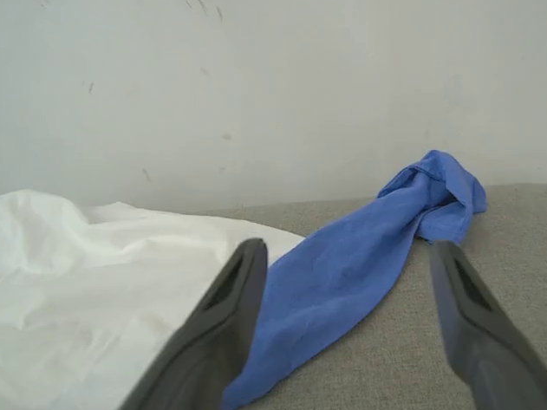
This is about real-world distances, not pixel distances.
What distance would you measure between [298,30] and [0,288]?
38.6 cm

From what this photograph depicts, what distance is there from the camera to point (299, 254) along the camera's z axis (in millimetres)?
357

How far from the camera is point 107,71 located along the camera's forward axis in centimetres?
55.8

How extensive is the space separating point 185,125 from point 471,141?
381mm

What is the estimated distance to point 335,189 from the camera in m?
0.61

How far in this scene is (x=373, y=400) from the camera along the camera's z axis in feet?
0.85

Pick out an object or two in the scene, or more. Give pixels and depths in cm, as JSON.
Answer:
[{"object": "white wall", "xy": [352, 16], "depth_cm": 48.3}]

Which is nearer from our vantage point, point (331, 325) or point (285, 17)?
point (331, 325)

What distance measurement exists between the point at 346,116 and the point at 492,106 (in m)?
0.19

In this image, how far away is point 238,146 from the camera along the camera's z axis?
0.59m

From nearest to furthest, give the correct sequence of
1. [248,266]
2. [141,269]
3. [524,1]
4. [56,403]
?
[248,266] → [56,403] → [141,269] → [524,1]

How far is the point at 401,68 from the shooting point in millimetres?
505

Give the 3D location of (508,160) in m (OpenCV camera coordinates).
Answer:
(0.324, -0.062, 0.552)

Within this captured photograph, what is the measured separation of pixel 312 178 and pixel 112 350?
0.36 m

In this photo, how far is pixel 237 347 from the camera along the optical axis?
0.288ft

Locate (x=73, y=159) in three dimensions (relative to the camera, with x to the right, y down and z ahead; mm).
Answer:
(-270, -63, 634)

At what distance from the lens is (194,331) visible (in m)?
0.08

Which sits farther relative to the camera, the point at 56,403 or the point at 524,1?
the point at 524,1
